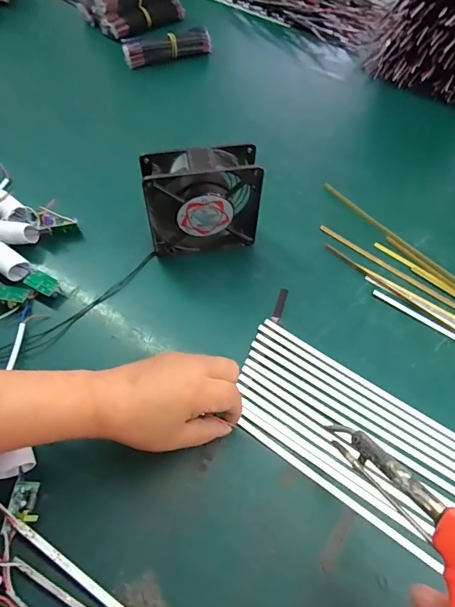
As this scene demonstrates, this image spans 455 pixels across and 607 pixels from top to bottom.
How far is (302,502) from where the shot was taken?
1.159ft

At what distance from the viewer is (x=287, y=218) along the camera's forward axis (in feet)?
1.730

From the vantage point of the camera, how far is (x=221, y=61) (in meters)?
0.765

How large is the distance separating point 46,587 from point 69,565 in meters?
0.022

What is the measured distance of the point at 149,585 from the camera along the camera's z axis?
1.044 ft

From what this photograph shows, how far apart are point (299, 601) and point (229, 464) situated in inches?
4.49

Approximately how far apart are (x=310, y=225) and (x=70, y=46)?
61.9 cm

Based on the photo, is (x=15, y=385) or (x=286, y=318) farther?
(x=286, y=318)

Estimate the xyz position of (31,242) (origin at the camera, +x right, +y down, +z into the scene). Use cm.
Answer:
(-23.5, -7.3, 49.2)

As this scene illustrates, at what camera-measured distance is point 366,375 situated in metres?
0.416

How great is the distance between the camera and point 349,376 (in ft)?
1.355

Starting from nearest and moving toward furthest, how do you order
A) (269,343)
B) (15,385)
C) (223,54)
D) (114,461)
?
1. (15,385)
2. (114,461)
3. (269,343)
4. (223,54)

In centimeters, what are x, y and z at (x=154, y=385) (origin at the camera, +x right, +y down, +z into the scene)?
(-5.6, 6.3, 31.2)

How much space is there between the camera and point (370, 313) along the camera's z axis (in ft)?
1.501

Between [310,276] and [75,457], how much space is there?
309mm

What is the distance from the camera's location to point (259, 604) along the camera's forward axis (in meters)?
0.318

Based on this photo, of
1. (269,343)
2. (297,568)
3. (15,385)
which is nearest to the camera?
(15,385)

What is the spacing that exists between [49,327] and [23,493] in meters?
0.171

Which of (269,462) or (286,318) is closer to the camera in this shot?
(269,462)

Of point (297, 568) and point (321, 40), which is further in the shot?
point (321, 40)

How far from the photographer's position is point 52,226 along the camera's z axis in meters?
0.491

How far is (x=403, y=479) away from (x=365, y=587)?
0.113 meters

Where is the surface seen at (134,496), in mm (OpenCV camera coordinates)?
(-80, 165, 351)
